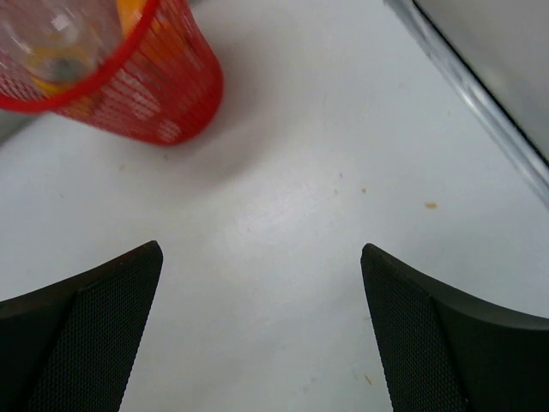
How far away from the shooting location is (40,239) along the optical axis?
55.2 cm

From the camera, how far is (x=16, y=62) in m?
0.332

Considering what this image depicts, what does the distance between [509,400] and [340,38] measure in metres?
0.475

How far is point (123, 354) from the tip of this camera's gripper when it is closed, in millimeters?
66

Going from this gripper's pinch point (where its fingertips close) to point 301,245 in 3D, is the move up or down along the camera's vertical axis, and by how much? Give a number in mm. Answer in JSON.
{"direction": "down", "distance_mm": 27}

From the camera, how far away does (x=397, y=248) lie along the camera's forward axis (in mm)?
396

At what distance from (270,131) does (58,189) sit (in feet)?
1.227

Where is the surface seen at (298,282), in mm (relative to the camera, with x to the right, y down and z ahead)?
(30, 90, 424)

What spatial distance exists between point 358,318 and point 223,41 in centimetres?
43.4

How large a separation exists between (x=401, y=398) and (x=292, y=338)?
328mm

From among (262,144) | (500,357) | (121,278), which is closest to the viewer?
(500,357)

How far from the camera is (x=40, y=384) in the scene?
0.243 ft

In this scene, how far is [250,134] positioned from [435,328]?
1.369 ft

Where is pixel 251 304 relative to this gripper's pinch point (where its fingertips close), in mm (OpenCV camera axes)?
(-24, 105, 289)

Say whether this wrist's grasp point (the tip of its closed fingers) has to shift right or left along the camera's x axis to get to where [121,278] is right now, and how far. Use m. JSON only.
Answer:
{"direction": "left", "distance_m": 0.045}

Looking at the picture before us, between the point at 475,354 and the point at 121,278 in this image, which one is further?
the point at 121,278

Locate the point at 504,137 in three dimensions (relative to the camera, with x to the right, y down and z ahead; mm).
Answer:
(266, -85, 384)

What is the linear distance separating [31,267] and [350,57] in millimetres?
594

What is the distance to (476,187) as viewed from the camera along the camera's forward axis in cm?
38.1

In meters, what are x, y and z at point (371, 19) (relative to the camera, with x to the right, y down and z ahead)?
(0.128, -0.255, 0.443)

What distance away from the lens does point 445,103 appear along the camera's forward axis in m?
0.402

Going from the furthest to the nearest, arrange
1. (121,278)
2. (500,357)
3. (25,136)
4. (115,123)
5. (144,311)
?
(25,136), (115,123), (144,311), (121,278), (500,357)

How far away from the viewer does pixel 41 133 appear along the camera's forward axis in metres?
0.582

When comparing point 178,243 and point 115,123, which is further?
point 178,243

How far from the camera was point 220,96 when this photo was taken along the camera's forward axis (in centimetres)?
48.3

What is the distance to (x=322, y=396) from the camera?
39.8 cm

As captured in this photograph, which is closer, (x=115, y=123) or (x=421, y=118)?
(x=115, y=123)
